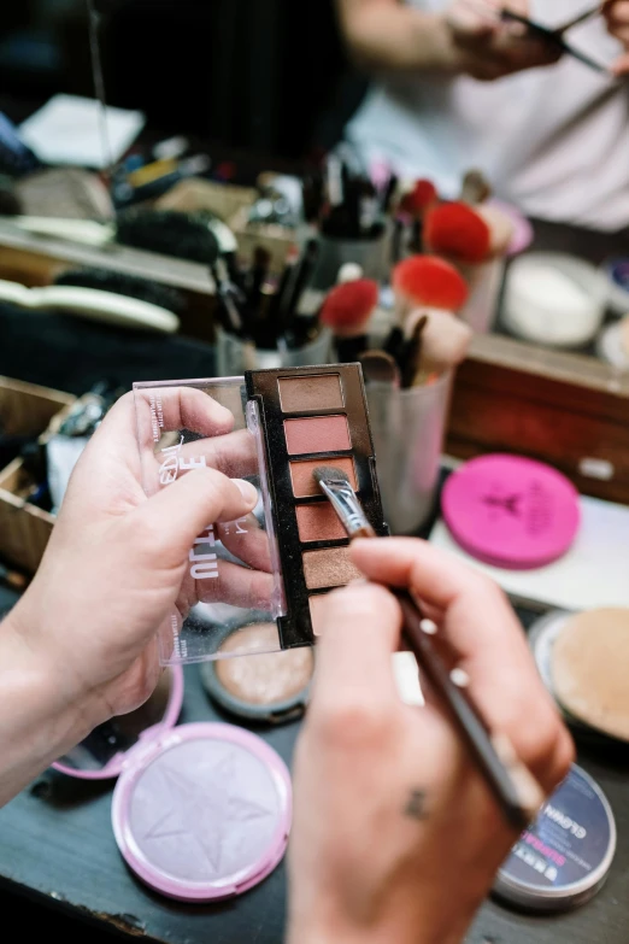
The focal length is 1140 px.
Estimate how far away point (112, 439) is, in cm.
49.3
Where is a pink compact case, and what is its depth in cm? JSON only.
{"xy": [188, 798], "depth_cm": 54.0}
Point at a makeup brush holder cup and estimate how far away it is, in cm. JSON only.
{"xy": [409, 449], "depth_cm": 64.0}
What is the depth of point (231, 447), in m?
0.488
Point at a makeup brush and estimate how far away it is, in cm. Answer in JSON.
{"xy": [444, 675], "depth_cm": 37.9}
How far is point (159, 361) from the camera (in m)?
0.771
